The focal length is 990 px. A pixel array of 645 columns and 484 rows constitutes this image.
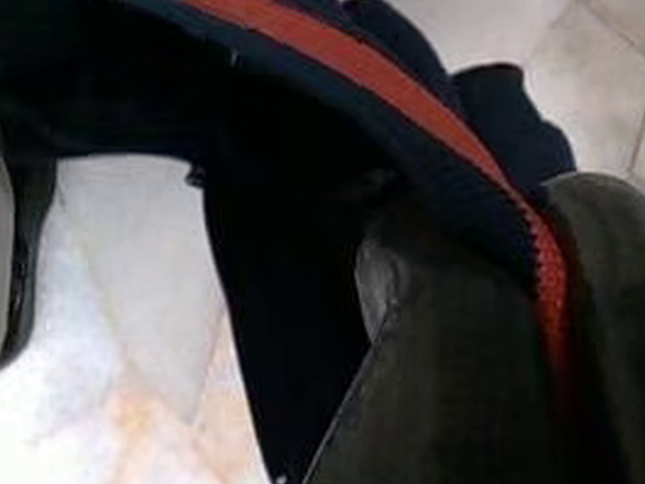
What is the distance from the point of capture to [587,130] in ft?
2.044

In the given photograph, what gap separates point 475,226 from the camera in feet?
0.244

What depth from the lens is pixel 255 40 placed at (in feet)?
0.281

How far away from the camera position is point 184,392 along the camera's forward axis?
622mm

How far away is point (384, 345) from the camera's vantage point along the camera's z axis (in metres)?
0.066

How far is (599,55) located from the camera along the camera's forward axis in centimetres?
61.2

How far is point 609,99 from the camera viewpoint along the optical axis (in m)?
0.621
